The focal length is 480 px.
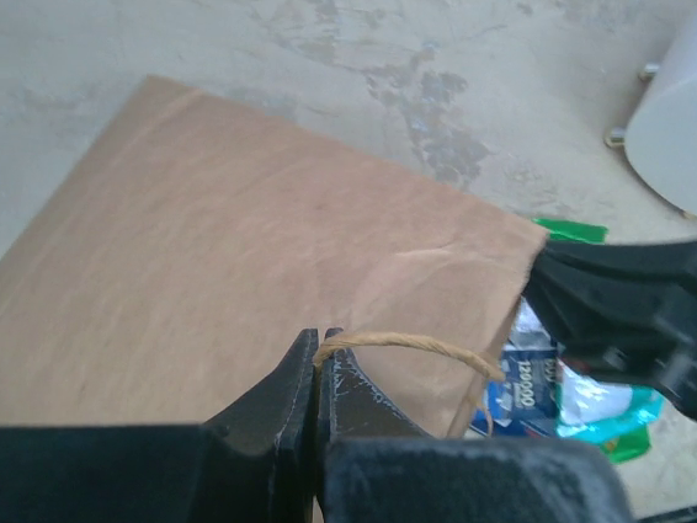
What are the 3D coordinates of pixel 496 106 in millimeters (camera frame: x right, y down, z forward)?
(178, -186, 570)

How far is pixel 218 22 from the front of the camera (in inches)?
18.97

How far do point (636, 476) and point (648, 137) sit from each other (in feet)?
1.27

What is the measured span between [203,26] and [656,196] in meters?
0.59

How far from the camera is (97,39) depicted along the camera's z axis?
1.458 ft

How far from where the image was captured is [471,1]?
58.2 cm

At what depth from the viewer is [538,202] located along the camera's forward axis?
1.862 feet

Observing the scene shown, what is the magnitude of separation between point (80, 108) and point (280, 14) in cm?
22.3

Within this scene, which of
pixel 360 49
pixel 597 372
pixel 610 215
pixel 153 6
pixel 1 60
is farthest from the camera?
pixel 610 215

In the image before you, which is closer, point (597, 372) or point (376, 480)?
point (376, 480)

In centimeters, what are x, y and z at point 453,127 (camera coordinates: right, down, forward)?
(12.1, -15.4, 54.7)

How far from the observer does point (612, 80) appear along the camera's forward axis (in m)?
0.63

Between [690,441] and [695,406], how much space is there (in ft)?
1.48

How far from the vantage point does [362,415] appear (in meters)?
0.08

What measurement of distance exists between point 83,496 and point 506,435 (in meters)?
0.03

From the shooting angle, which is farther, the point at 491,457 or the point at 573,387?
the point at 573,387

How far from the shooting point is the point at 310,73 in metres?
0.50

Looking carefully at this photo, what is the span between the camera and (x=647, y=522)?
54.8cm

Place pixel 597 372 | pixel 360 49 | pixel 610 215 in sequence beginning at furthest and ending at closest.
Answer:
pixel 610 215, pixel 360 49, pixel 597 372

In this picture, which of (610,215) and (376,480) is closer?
(376,480)

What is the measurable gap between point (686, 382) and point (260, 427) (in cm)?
23.1

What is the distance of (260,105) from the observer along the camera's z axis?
48.3cm

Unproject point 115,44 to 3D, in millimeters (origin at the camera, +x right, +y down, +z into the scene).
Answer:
(-221, -205, 448)
